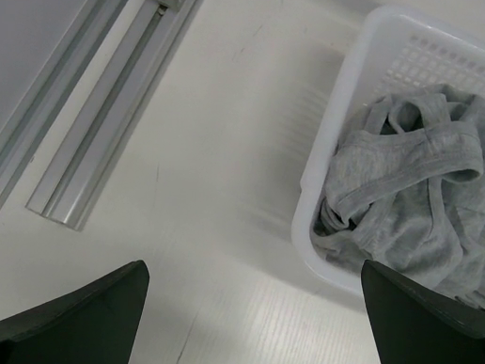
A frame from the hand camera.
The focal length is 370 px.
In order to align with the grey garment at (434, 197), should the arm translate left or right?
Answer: right
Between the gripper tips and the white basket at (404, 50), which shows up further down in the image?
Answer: the gripper tips
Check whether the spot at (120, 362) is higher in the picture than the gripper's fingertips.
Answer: no
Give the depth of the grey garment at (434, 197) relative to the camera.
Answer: 297 mm
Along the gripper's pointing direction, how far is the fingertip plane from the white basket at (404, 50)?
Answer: 278 mm
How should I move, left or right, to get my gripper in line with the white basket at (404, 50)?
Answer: right
